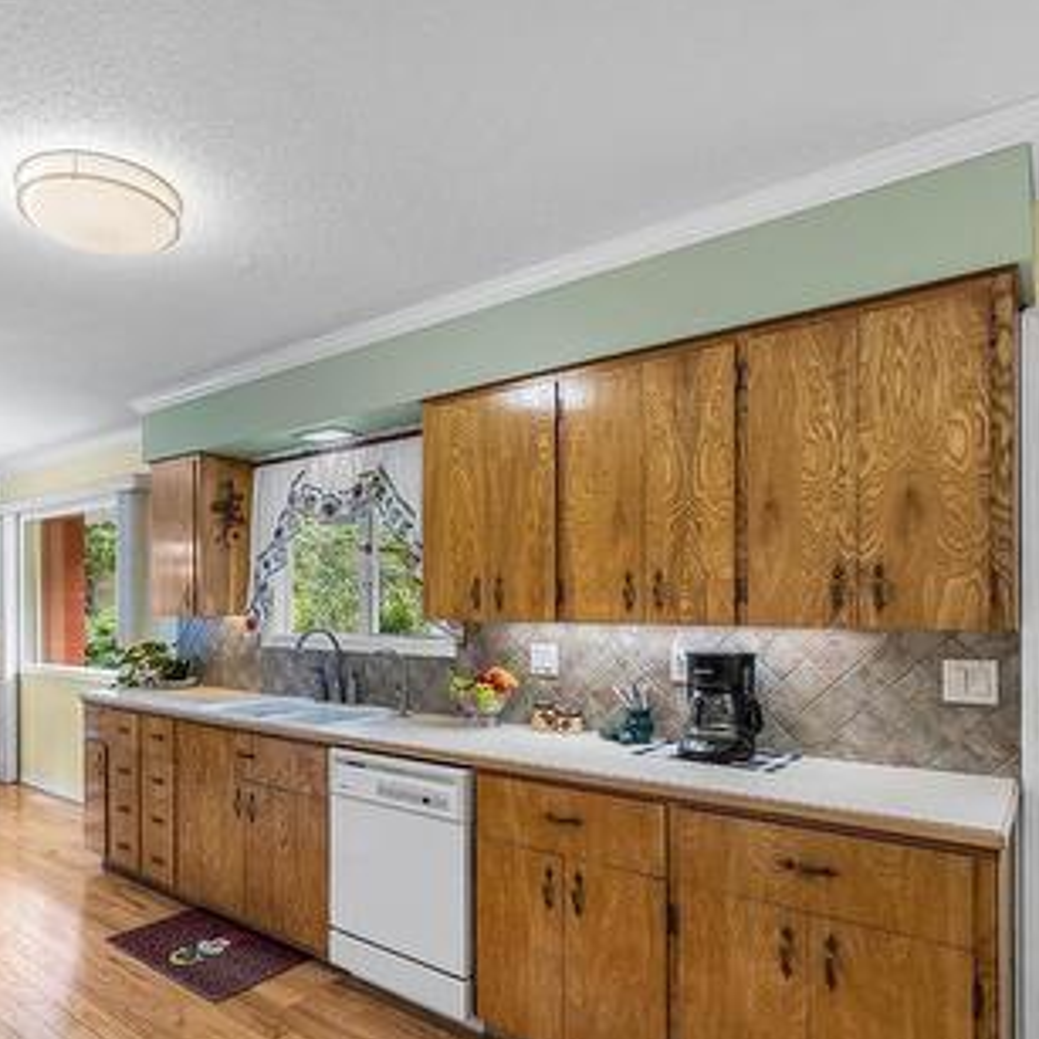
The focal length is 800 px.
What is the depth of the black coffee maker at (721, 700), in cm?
239.3
